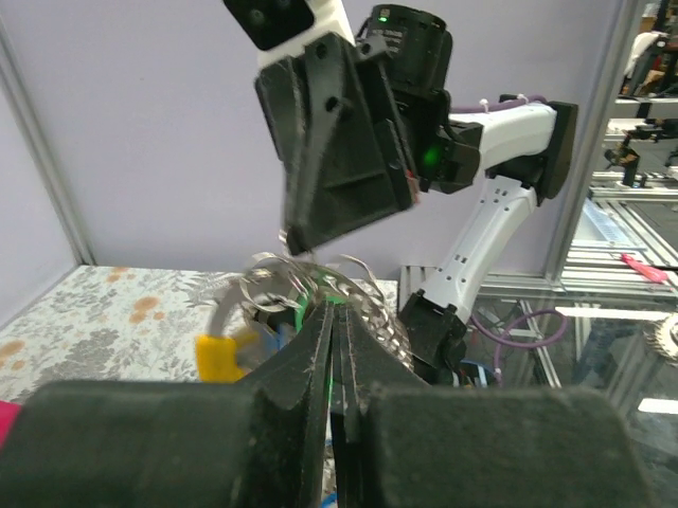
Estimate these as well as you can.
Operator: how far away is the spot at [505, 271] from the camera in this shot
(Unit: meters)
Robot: 0.837
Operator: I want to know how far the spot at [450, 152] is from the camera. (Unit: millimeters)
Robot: 325
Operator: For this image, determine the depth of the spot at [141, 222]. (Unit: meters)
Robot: 0.899
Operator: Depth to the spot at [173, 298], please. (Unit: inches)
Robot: 31.5
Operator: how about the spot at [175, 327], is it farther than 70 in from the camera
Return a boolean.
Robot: False
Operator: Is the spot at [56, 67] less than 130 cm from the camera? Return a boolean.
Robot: True
